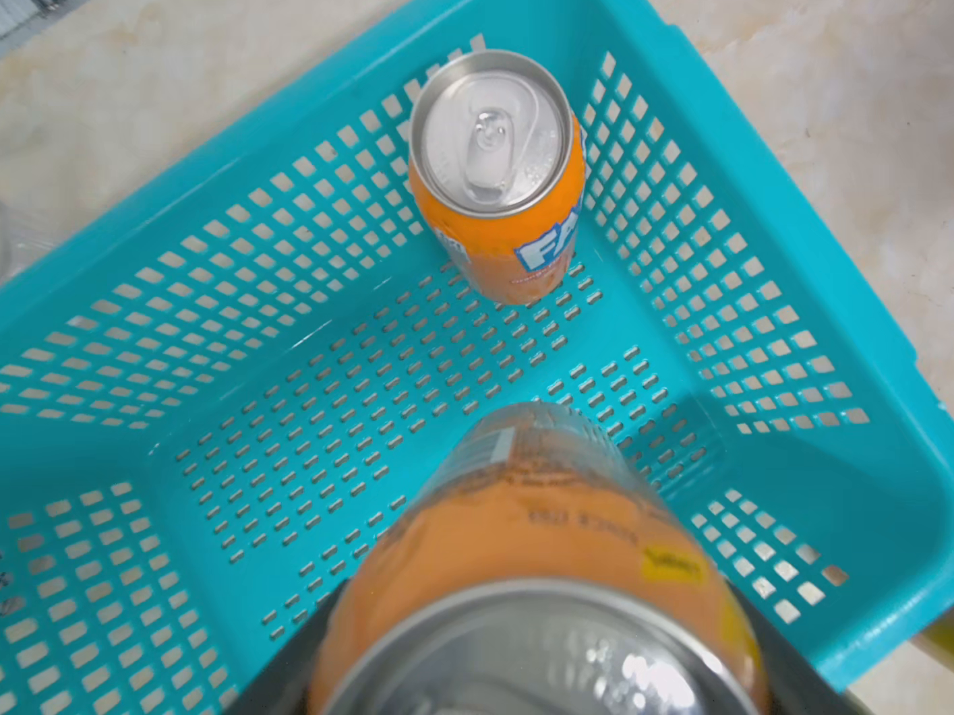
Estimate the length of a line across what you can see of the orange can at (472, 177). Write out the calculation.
Real size ≈ 5.8 cm
Edge pixels: (410, 177), (586, 177)
Size in pixels = 586 - 410 = 176 px
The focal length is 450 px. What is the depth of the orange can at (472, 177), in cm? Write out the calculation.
Distance from the camera = focal length · real size / size in pixels = 450 · 5.8 / 176 = 14.8 cm
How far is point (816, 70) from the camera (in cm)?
26.3
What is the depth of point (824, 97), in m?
0.261
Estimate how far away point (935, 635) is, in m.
0.167
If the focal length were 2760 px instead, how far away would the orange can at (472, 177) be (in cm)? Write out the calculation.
Distance from the camera = focal length · real size / size in pixels = 2760 · 5.8 / 176 = 91.0 cm
